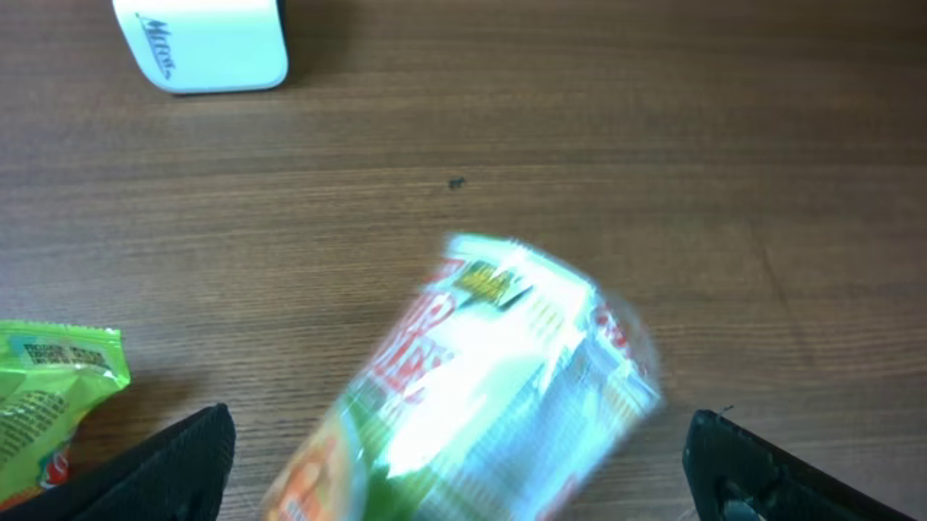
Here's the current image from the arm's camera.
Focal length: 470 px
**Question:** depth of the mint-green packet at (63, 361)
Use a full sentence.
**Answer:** The distance between the lens and the mint-green packet at (63, 361) is 17.7 centimeters.

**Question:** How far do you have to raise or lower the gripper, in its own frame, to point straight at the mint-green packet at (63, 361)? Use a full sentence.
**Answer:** The up/down offset of the mint-green packet at (63, 361) from the tool axis, in the gripper's frame, is 3.8 centimeters down.

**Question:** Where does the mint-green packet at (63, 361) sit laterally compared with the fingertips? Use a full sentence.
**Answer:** Seen from the wrist camera, the mint-green packet at (63, 361) is offset from the fingertips by 15.1 centimeters left.

